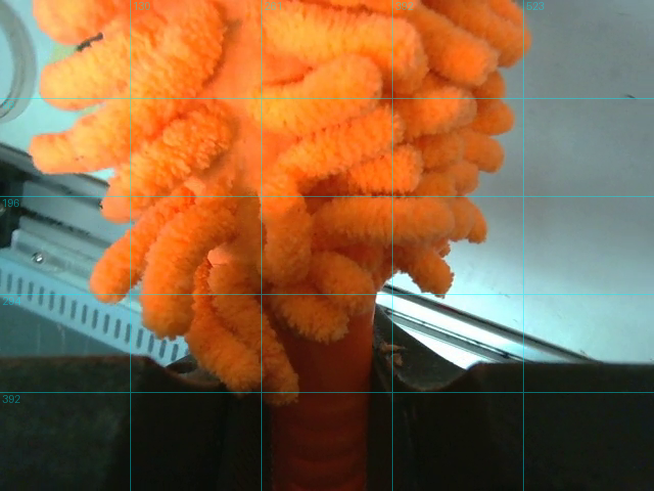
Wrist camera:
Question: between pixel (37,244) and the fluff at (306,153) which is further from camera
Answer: pixel (37,244)

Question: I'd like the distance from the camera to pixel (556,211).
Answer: about 24.4 cm

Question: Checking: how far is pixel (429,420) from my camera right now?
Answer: about 4.7 cm

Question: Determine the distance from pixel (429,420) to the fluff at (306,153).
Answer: about 4.4 cm

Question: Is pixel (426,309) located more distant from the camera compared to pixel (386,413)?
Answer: yep

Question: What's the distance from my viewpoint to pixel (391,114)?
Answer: about 6.5 cm

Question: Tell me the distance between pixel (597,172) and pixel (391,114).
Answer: about 22.8 cm

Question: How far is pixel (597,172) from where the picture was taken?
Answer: about 23.6 cm

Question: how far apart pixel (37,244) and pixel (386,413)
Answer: about 36.3 cm

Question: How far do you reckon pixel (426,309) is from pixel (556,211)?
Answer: about 10.0 cm

